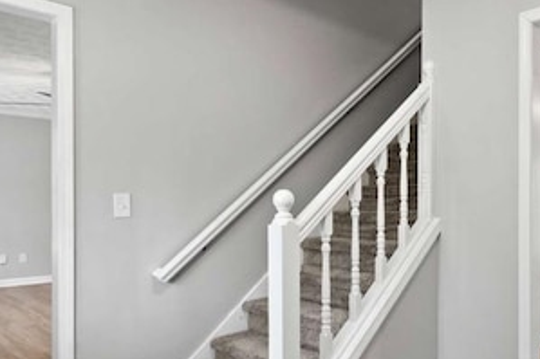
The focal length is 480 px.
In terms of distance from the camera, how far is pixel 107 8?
8.49 feet

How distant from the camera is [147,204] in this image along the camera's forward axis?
104 inches

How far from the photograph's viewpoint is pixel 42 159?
754 centimetres

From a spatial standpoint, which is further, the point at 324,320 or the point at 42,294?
the point at 42,294

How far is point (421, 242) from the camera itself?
7.99 feet

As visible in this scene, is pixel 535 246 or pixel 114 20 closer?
pixel 535 246

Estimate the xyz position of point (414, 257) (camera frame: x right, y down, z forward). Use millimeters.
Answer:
(772, 411, 2387)

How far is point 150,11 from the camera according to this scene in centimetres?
272

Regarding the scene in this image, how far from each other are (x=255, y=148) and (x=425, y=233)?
3.90ft

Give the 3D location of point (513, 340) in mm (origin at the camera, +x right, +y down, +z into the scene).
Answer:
(1217, 802, 2139)

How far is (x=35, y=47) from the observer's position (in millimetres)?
4464

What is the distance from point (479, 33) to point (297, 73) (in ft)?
4.17

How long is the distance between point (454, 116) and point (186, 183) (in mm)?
1524

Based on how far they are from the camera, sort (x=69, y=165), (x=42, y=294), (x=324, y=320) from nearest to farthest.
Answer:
(x=324, y=320)
(x=69, y=165)
(x=42, y=294)

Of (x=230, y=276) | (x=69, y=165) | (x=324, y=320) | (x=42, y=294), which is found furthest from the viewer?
(x=42, y=294)

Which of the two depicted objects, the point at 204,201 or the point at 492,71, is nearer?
the point at 492,71

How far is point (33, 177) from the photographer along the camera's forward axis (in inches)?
294

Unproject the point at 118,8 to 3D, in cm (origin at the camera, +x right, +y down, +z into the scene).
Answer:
(-71, -84, 262)

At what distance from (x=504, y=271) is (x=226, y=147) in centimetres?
172

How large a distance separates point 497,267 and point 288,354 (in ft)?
3.83

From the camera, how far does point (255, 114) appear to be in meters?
3.07

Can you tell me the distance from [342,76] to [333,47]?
0.70 feet

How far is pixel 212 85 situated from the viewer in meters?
2.89
